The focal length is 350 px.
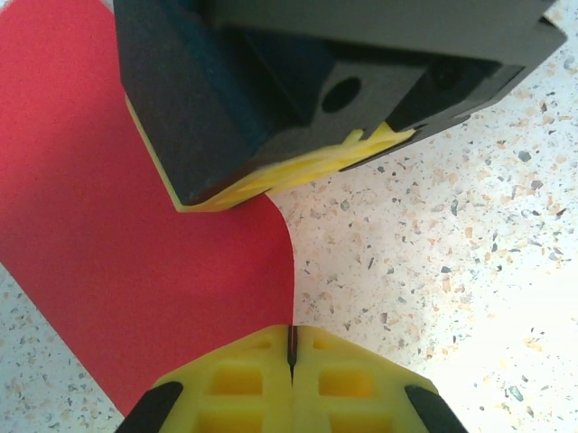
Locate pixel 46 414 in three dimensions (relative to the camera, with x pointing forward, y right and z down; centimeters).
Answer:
(13.2, -9.2, 7.5)

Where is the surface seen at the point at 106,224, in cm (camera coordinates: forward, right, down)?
(13.2, -6.9, 0.3)

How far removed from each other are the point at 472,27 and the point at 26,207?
0.159 meters

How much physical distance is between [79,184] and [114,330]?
2.26 inches

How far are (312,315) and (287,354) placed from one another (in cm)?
4.9

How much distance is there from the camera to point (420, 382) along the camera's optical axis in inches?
2.51

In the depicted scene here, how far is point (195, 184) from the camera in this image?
65 mm

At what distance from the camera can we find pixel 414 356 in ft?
0.382

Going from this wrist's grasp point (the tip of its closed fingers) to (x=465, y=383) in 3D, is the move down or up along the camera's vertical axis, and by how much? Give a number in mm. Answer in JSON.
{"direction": "down", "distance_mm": 20}

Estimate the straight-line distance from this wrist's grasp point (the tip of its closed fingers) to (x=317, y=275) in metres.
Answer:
0.034

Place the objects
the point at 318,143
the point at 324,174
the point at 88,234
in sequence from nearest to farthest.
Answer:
1. the point at 318,143
2. the point at 324,174
3. the point at 88,234

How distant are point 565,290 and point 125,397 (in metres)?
0.155

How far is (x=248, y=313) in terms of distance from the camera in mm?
123

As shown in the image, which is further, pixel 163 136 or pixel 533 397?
pixel 533 397

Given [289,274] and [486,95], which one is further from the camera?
[289,274]

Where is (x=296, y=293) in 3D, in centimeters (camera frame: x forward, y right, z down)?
(12.4, 0.3, 2.7)

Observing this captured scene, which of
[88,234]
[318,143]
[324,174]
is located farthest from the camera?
[88,234]

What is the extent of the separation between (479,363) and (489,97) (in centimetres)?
8.8

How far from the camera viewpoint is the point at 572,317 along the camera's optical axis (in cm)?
11.1

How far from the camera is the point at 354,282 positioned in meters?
0.121

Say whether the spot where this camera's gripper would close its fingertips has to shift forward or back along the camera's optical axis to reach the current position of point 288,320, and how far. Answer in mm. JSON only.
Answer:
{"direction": "forward", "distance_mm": 30}

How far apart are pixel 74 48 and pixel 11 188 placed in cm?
6.2

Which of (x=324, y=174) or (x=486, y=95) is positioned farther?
(x=324, y=174)

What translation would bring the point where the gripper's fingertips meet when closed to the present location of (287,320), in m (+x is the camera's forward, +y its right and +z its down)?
(0.030, -0.002, 0.002)

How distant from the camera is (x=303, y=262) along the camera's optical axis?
0.124m

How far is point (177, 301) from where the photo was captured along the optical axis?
0.415 feet

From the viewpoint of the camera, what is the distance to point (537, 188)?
0.380 feet
